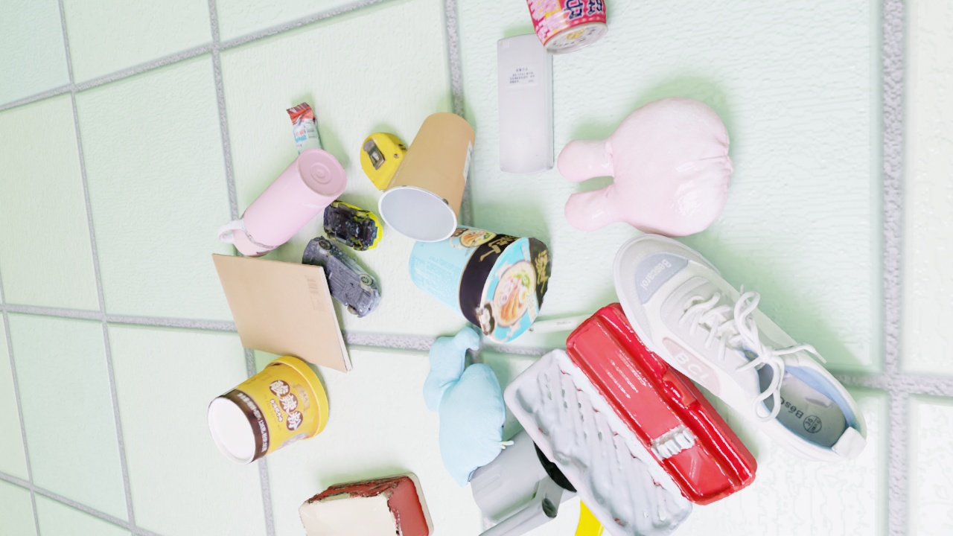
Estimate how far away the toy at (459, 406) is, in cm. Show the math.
Opposite edges: (441, 336), (480, 467)
True span parallel to the image plane ≈ 14.7 cm
Span in the image = √((480 - 441)² + (467 - 336)²) = 137 px
Focal length ≈ 680 px
Distance = focal length × true span / span in the image = 680 × 14.7 / 137 = 73.0 cm
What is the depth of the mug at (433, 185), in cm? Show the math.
Opposite edges: (467, 121), (403, 235)
True span parallel to the image plane ≈ 13.2 cm
Span in the image = √((467 - 403)² + (235 - 121)²) = 131 px
Distance = focal length × true span / span in the image = 680 × 13.2 / 131 = 68.5 cm
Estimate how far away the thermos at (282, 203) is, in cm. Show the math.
Opposite edges: (238, 252), (336, 159)
True span parallel to the image plane ≈ 16.7 cm
Span in the image = √((336 - 238)² + (252 - 159)²) = 135 px
Distance = focal length × true span / span in the image = 680 × 16.7 / 135 = 84.1 cm
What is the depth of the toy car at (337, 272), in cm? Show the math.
Opposite edges: (306, 245), (376, 307)
True span parallel to the image plane ≈ 11.7 cm
Span in the image = √((376 - 306)² + (307 - 245)²) = 94 px
Distance = focal length × true span / span in the image = 680 × 11.7 / 94 = 84.6 cm
